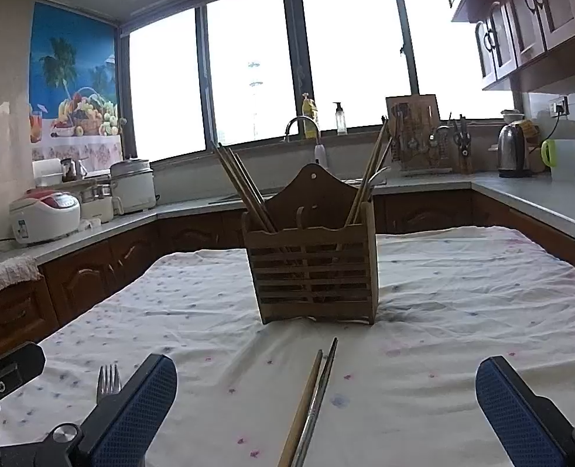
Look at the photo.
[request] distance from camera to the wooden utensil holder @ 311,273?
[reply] 39 centimetres
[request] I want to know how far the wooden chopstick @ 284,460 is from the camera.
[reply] 20 centimetres
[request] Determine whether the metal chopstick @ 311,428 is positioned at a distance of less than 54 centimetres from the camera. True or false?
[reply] True
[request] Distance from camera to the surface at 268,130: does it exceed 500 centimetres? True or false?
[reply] False
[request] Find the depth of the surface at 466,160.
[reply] 153 centimetres
